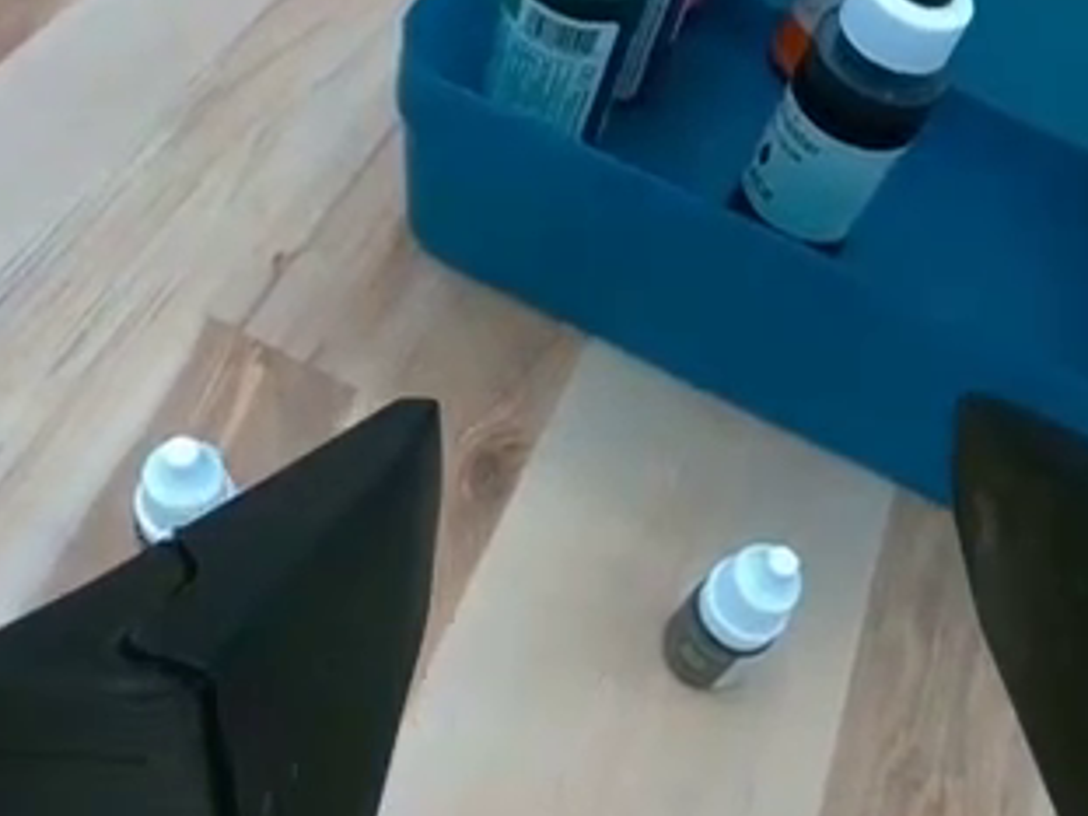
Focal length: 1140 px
Prompt: Jaw opening for the white-topped bottle near (x=729, y=618)? Use centimetres.
Response: 1.9

